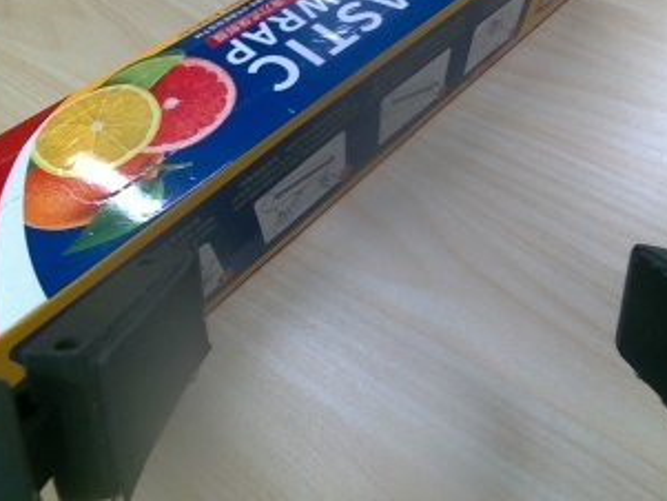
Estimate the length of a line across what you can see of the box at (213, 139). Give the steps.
True size ≈ 7.1 cm
Edge pixels: (162, 48), (276, 248)
Size in pixels = √((276 − 162)² + (248 − 48)²) = 230 px
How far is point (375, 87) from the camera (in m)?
0.152
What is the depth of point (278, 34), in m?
0.150
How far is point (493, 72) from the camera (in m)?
0.213
